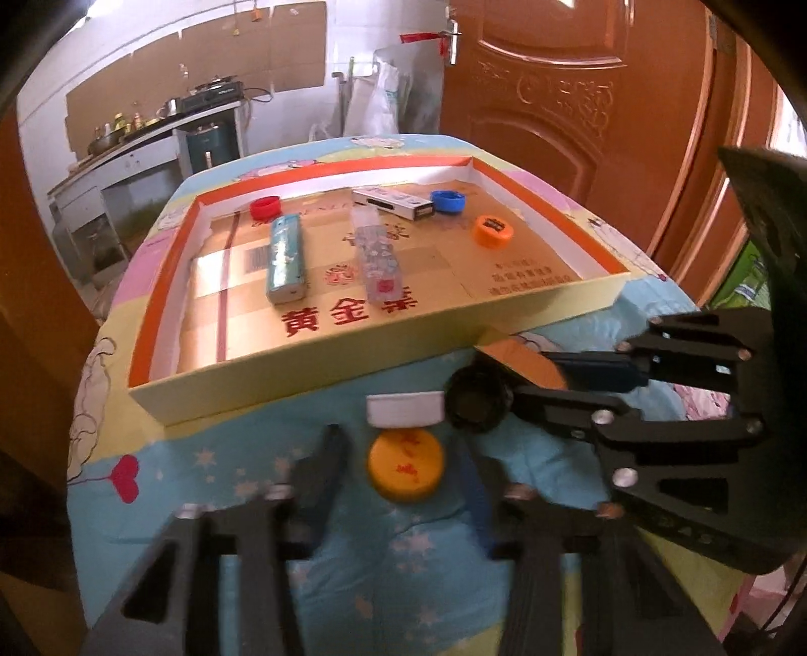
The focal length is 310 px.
For which would a laser rangefinder at the camera measure a shorter light flight time: the yellow-orange cap at <404, 461> or the orange cap at <492, 231>? Answer: the yellow-orange cap
If the camera faces along -z, as in OpenGL, which would have the smaller z coordinate, the yellow-orange cap at <404, 461> or the orange cap at <492, 231>? Answer: the orange cap
